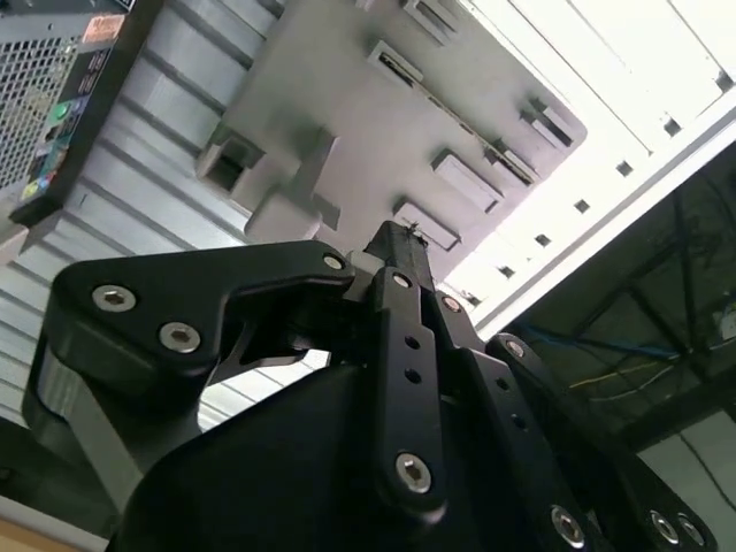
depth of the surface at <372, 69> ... 307 millimetres
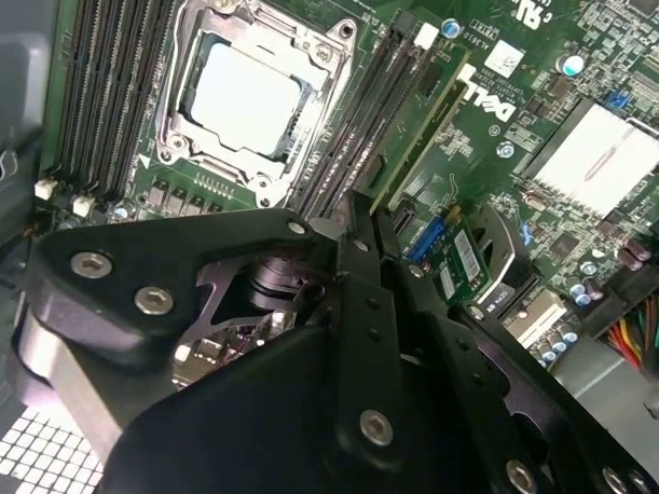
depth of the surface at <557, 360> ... 271 millimetres
